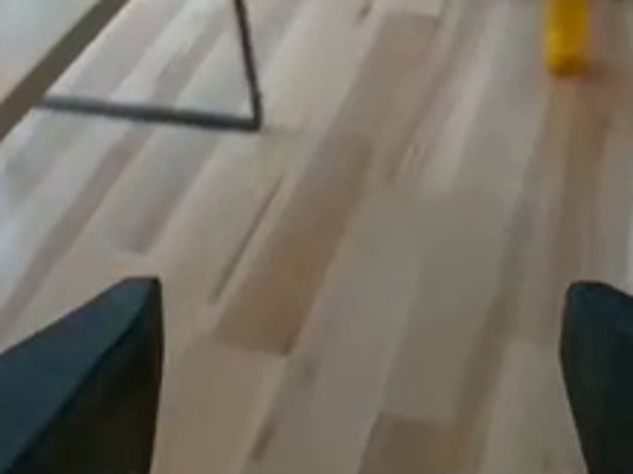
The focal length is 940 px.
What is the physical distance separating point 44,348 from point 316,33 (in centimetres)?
53.1

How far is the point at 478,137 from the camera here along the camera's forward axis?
497 mm

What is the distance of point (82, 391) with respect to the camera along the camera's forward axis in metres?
0.076

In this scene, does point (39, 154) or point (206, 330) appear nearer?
point (206, 330)

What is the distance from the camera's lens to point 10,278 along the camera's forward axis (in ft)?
1.511

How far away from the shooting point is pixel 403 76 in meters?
0.547

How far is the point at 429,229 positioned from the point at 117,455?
37.4cm

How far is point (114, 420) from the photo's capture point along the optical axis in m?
0.085

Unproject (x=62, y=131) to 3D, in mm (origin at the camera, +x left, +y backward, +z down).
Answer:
(151, -549, -63)

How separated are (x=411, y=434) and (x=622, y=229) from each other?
14.7 cm

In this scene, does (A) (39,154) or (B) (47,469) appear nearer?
(B) (47,469)

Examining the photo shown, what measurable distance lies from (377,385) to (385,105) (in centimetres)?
19.6

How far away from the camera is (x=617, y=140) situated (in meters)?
0.482

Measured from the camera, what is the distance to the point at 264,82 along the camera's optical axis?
1.845ft

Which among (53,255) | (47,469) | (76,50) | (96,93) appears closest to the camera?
(47,469)

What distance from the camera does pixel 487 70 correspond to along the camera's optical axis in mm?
542

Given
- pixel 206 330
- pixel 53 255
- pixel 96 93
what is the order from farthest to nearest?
pixel 96 93
pixel 53 255
pixel 206 330

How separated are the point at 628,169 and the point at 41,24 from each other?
0.289 metres

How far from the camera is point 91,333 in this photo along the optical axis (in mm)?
88

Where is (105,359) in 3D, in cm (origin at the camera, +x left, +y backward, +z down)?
(1.8, -8.2, 1.1)

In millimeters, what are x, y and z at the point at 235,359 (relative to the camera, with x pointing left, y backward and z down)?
(35, -408, 52)

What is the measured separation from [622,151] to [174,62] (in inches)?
11.03
